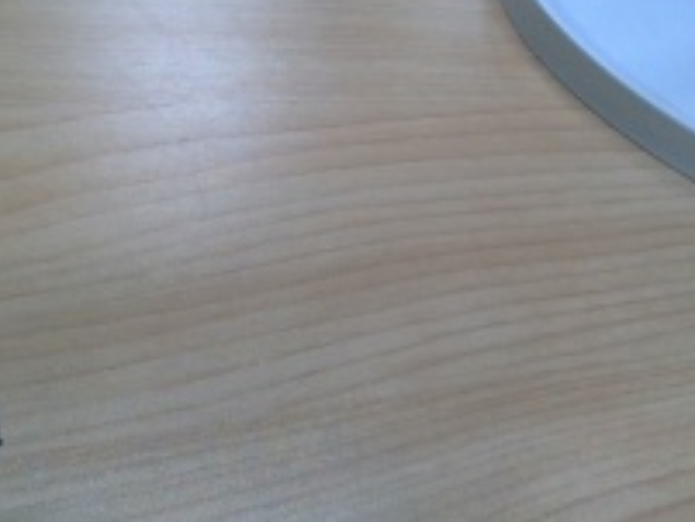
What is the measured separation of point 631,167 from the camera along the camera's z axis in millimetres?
214

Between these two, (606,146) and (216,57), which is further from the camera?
(606,146)

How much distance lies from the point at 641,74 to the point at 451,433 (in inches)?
5.59

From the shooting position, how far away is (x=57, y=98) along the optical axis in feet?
0.557

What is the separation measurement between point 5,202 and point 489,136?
0.124 meters

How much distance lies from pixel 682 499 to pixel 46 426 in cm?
11.5

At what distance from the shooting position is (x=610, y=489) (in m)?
0.140

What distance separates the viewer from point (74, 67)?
179mm

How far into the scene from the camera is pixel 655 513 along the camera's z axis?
0.139 meters

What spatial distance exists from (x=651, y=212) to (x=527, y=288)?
0.054 m

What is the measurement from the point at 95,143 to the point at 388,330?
7.7cm

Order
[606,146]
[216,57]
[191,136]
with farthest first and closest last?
1. [606,146]
2. [216,57]
3. [191,136]

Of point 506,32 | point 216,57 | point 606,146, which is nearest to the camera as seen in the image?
point 216,57

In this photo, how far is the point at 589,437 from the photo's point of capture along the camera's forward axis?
0.481 feet

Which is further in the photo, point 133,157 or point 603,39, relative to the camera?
point 603,39

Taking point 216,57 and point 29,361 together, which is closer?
point 29,361

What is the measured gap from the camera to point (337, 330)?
0.147m

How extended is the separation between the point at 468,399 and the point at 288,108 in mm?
88

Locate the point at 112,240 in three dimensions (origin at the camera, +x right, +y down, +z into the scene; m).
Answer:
(-0.047, -0.004, 0.146)

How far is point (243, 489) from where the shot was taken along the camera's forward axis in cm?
11.9

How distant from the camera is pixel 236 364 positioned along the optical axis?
135mm

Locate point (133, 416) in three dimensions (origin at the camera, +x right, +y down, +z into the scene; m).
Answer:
(-0.036, 0.026, 0.122)

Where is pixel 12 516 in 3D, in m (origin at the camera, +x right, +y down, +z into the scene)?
(-0.050, 0.038, 0.106)
